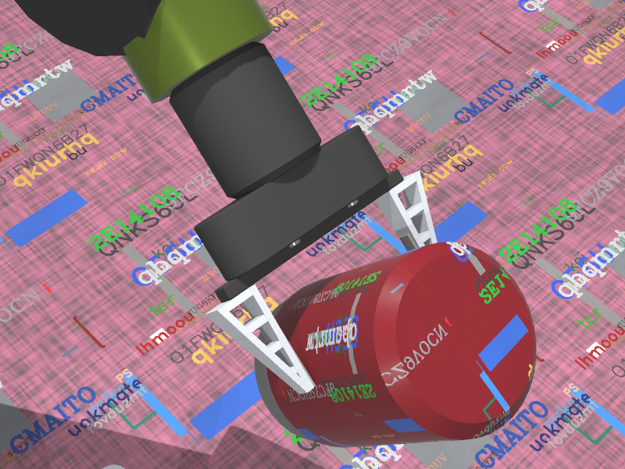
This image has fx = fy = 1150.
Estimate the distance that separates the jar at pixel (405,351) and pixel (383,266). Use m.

0.040

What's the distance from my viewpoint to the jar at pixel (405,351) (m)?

0.427

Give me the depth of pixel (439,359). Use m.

0.434

